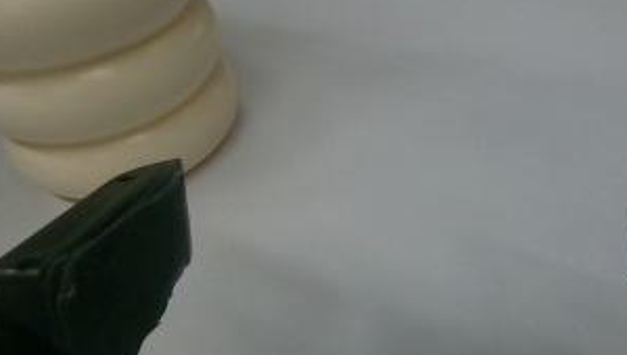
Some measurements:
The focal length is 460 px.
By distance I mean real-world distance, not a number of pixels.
As the crow flies, point (168, 211) to point (488, 84) is 0.196 m.
The distance from the camera to point (488, 84) minus the distance to point (502, 262) comes out to 0.071 m.
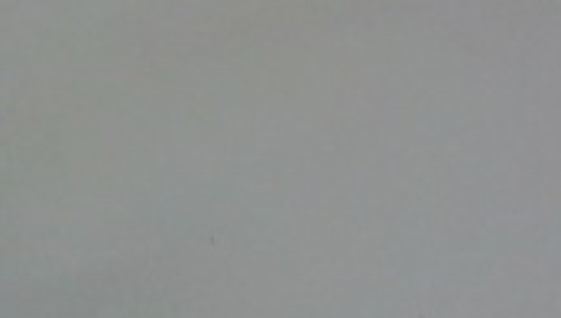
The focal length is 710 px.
As the crow flies, point (329, 303) to point (34, 11) is 0.210 m.
The distance from the camera to point (4, 89) minus the distance to point (329, 303) comes out to 0.067 m.
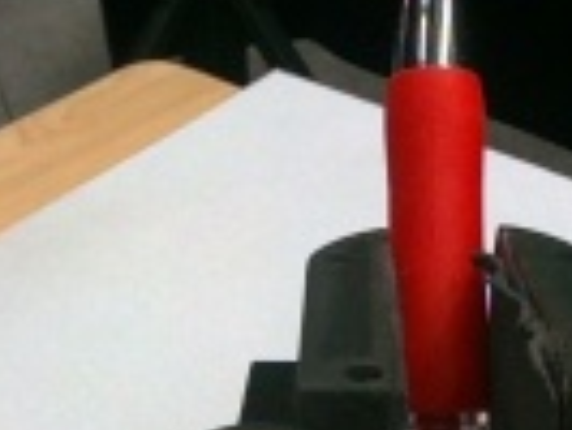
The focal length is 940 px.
As the crow flies, point (109, 187) to point (6, 290) is 0.079 m.
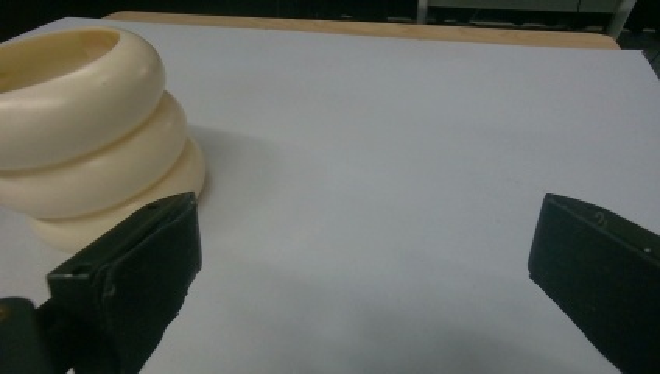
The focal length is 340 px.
As the crow flies, point (638, 211) to point (226, 45) is 0.416 m.
